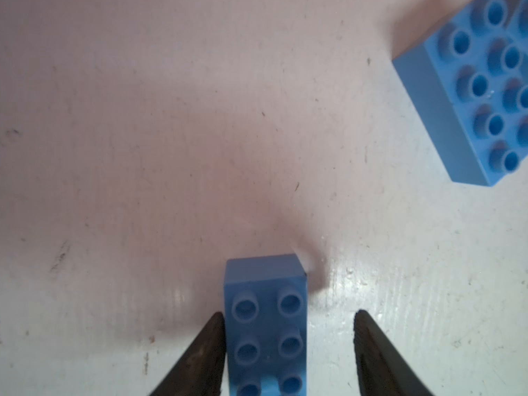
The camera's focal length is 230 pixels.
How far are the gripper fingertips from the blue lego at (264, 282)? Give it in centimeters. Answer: 2.5
